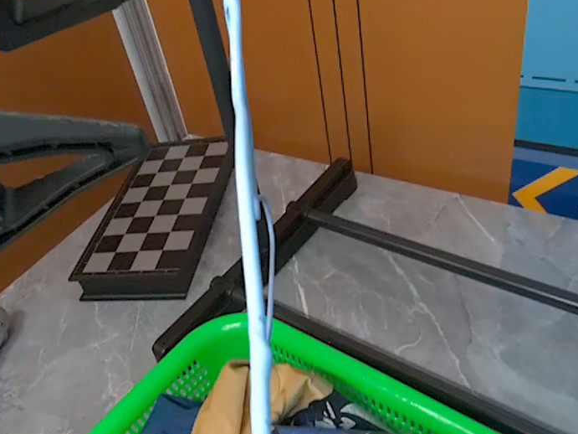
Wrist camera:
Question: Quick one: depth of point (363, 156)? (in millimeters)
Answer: Around 865 millimeters

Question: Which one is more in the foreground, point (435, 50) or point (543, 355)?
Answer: Point (543, 355)

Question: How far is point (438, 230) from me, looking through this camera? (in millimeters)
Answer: Around 729 millimeters

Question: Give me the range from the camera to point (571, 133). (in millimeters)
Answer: Around 673 millimeters

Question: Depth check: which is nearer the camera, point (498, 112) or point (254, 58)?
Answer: Point (498, 112)

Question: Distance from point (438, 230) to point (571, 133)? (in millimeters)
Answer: Around 178 millimeters

